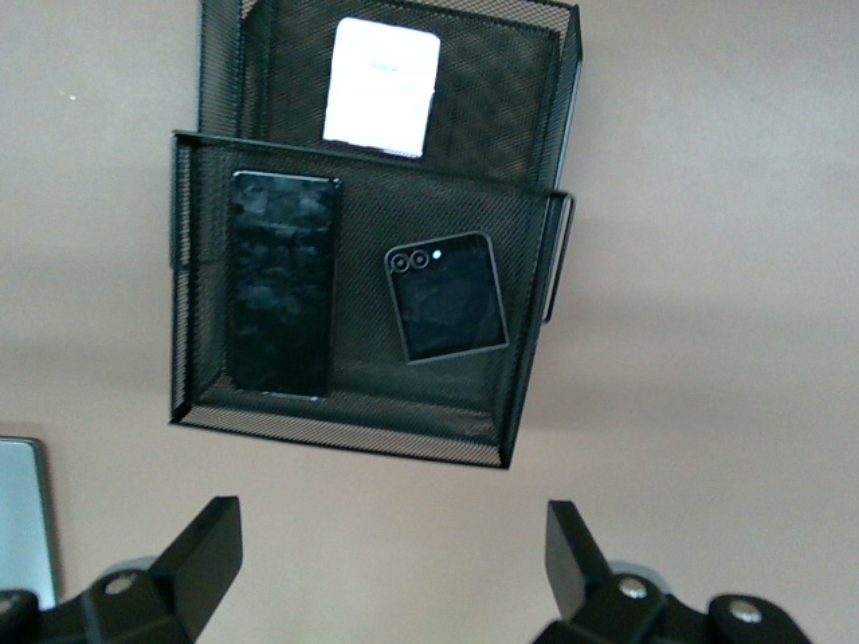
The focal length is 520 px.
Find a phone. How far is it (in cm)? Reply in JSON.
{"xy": [285, 213], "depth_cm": 35.0}
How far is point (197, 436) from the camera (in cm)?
53.2
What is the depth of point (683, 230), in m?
0.48
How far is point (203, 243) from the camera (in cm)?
36.7
